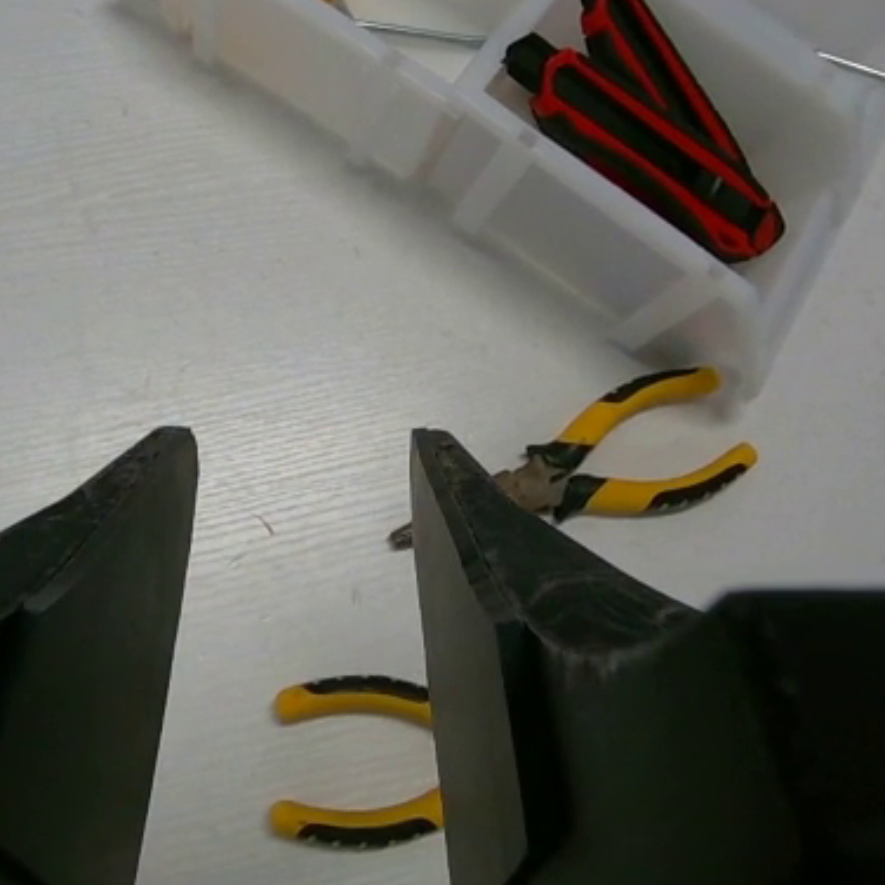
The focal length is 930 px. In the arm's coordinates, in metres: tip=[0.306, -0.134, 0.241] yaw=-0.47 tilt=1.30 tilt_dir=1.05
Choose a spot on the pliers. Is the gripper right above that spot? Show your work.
Pliers: at (547, 488)
Where the gripper would land: (216, 621)
Offset right in the image: about 0.132 m
Offset up in the image: about 0.055 m
Image right, in the arm's axes = (cos(yaw), sin(yaw)) = (cos(-0.47), sin(-0.47)) = (0.892, -0.453)
Image up, in the arm's axes = (-sin(yaw), cos(yaw)) = (0.453, 0.892)
Move = offset right * image right + offset up * image up = 0.132 * (0.892, -0.453) + 0.055 * (0.453, 0.892) = (0.143, -0.011) m
Goal = tip + move = (0.306, -0.134) + (0.143, -0.011) = (0.449, -0.145) m
Distance to move = sqrt(0.143^2 + (-0.011)^2) = 0.143 m
Lined up (within 0.02 m)? 0.143 >= 0.02, so no
